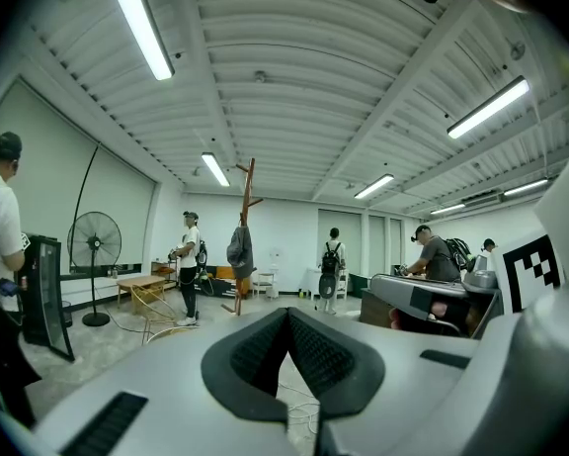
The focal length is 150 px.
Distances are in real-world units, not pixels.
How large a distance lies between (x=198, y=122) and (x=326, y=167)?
322.6cm

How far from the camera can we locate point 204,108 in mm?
2083

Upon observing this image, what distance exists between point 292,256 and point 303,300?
1556mm

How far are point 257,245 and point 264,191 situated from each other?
2008mm

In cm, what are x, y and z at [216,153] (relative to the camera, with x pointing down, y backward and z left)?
(-192.4, -348.5, 174.2)

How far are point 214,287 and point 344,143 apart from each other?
536.3cm

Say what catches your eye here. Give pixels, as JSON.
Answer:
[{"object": "coat stand", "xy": [247, 203]}]

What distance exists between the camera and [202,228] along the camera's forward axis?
206.51 inches

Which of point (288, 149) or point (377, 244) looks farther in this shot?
point (377, 244)

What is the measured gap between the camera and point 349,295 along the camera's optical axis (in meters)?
5.02

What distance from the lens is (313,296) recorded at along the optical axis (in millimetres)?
4680

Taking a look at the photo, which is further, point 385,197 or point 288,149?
point 385,197

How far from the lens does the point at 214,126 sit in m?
2.33

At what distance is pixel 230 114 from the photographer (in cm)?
227.8

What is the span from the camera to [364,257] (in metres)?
5.51

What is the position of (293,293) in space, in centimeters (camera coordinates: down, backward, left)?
(234.5, -505.4, -33.1)

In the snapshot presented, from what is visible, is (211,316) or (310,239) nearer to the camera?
(211,316)

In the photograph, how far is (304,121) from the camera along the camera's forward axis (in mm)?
2416
